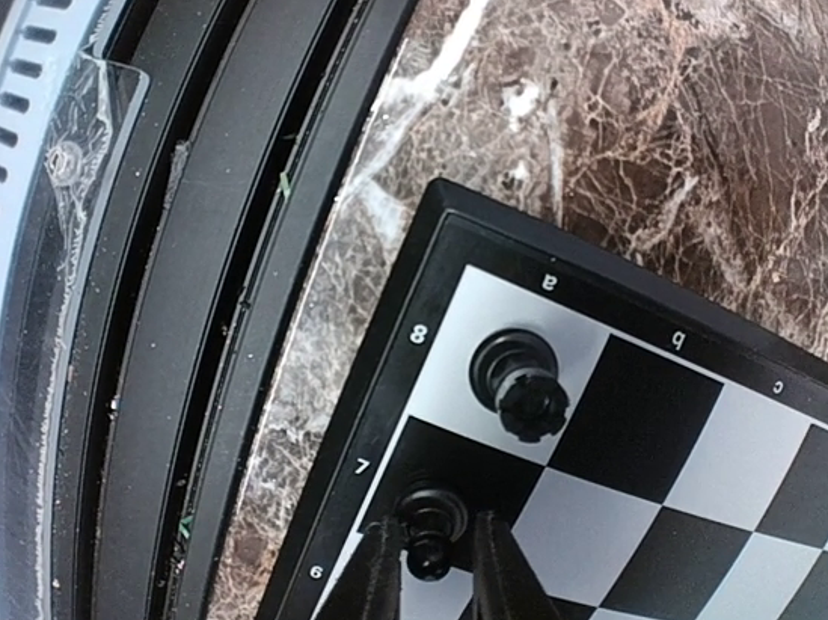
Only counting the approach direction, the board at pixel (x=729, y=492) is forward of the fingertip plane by 1.0 cm.
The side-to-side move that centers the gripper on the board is 7.0 cm right.
